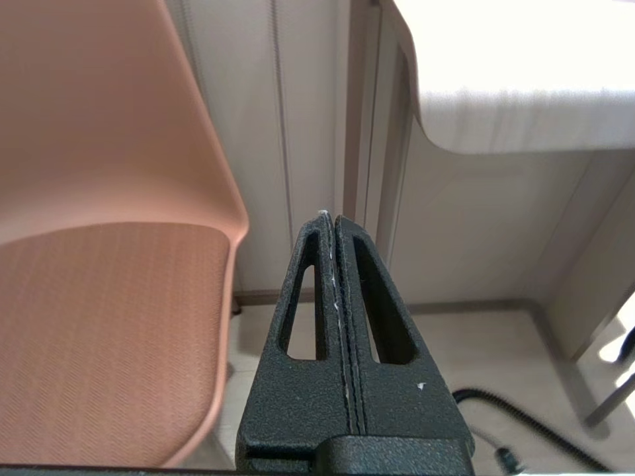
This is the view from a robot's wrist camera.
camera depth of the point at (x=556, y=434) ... 903 mm
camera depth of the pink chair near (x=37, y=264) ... 534 mm
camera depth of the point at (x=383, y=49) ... 342 mm
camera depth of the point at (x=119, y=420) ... 395 mm
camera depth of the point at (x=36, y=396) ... 412 mm
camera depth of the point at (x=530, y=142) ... 292 mm
